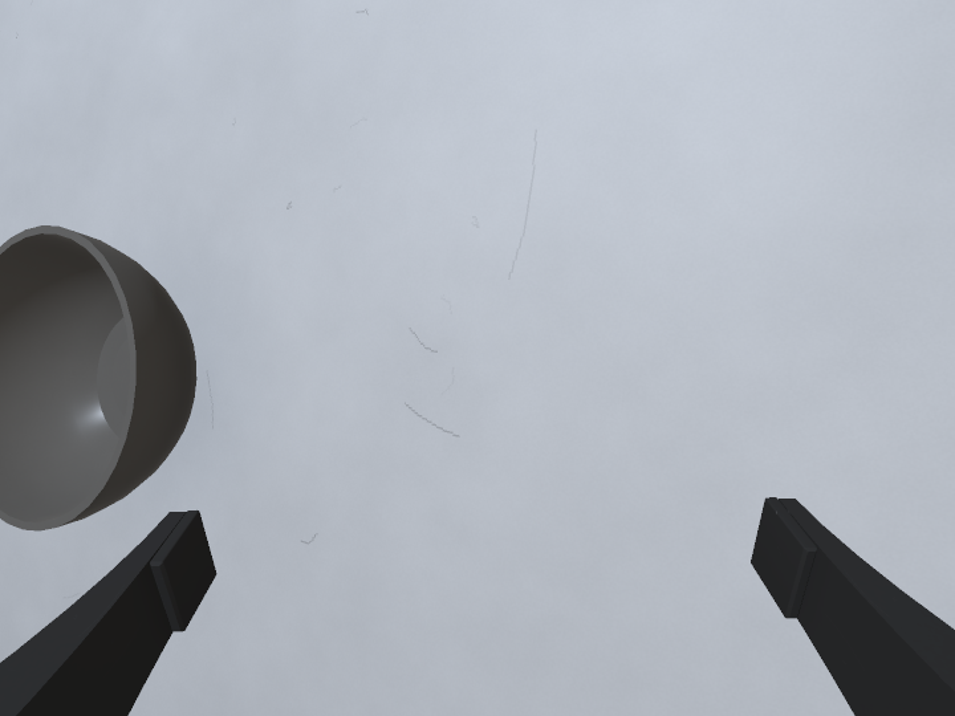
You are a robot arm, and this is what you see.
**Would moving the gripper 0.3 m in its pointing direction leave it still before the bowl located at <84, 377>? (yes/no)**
No.

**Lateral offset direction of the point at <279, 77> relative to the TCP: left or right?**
Left.

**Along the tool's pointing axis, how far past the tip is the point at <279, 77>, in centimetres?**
Approx. 16.5 cm.

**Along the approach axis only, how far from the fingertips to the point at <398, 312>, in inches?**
Approx. 4.0 in.

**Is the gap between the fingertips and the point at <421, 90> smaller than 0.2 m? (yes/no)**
Yes.

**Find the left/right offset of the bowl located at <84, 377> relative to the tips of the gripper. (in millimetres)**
Left: 178 mm.

